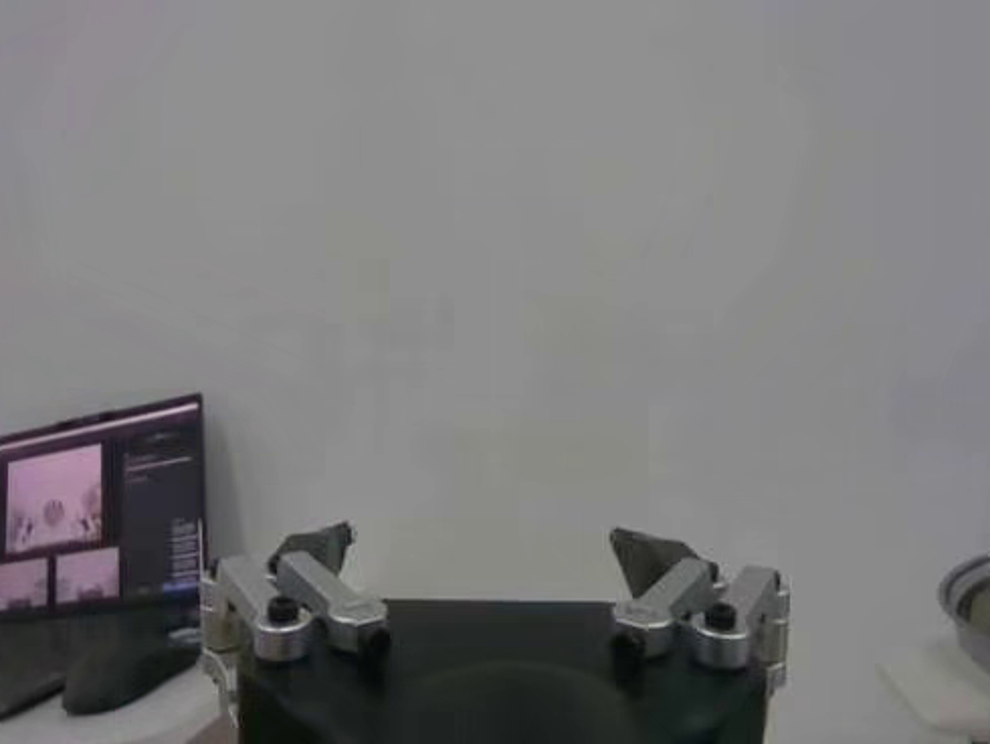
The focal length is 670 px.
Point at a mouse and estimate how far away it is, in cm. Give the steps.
Pixel: (120, 670)
Edges: (117, 644), (138, 698)
Apparent span = sqrt((138 - 117)^2 + (698 - 644)^2) = 58 px
True span: about 4.6 cm
Distance = focal length * true span / apparent span = 670 * 4.6 / 58 = 53.1 cm
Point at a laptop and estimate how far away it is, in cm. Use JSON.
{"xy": [87, 532], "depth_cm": 82.3}
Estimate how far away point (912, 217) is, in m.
0.629
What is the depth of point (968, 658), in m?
0.344
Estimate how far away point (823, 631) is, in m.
0.631
